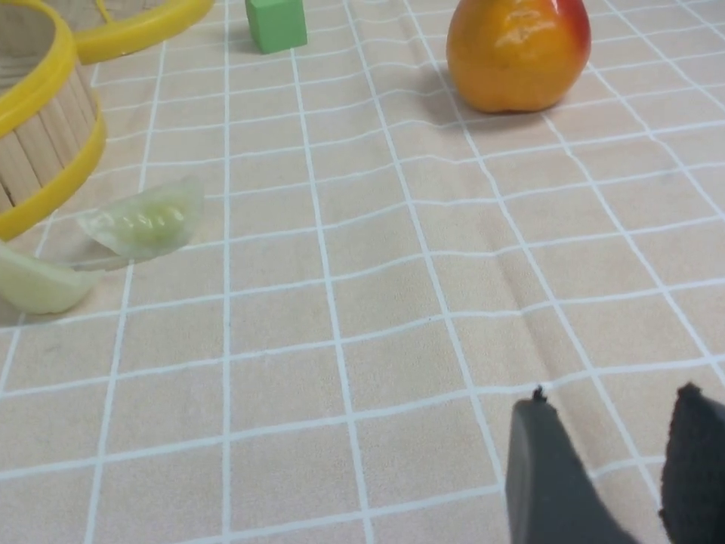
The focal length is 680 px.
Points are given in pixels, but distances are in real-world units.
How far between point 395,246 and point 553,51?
0.142 meters

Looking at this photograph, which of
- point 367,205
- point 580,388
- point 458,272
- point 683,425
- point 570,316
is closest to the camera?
point 683,425

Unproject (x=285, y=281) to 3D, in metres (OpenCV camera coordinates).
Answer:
(-0.036, 0.004, 0.320)

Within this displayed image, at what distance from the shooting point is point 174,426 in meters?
0.266

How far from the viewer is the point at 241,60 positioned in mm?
491

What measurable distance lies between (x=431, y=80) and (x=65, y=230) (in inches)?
9.53

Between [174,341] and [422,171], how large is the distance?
6.36 inches

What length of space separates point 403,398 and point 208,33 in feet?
1.233

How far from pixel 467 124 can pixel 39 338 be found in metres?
0.257

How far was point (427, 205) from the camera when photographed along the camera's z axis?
35.3cm

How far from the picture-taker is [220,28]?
1.753ft

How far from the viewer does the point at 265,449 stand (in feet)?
0.837

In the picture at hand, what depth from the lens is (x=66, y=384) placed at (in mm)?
285

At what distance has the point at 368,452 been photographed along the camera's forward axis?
0.251 meters

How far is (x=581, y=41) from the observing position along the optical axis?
0.378 m

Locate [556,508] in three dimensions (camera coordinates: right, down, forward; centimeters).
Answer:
(2.4, 2.9, 8.4)

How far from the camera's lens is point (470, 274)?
31.3 centimetres

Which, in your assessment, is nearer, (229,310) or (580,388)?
(580,388)

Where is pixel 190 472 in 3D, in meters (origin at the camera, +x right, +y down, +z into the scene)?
(-0.063, 0.074, 0.250)

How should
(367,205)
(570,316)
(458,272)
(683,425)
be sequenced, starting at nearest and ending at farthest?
(683,425), (570,316), (458,272), (367,205)

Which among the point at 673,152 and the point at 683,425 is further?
the point at 673,152

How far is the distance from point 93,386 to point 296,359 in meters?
0.086
